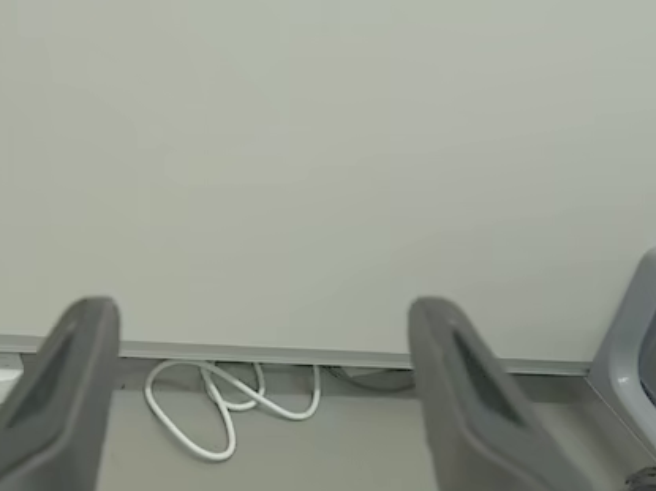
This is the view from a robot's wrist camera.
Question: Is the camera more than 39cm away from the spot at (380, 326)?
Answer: Yes.

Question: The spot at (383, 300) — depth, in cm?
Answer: 81.1cm.

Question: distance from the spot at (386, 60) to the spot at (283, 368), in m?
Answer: 0.397m.

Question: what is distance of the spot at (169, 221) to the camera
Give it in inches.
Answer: 28.0in.

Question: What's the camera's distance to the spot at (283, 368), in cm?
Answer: 90.7cm.

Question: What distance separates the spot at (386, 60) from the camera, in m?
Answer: 0.678m.

